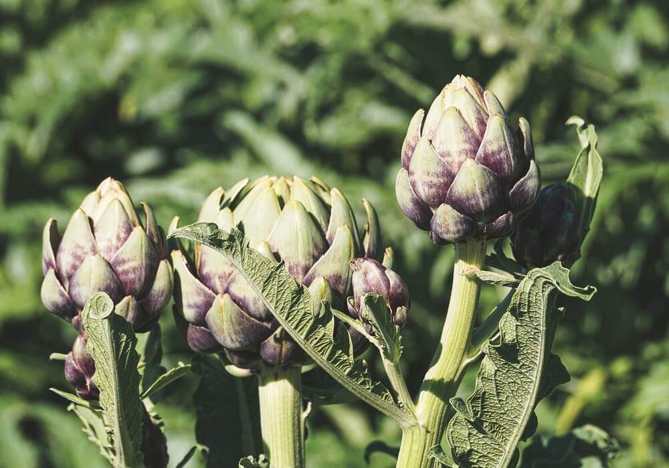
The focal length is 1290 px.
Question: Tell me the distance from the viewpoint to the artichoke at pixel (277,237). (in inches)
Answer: About 25.6 inches.

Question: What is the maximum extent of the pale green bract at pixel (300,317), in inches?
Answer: About 5.7 inches.

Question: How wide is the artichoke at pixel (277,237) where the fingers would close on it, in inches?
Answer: About 4.3 inches.

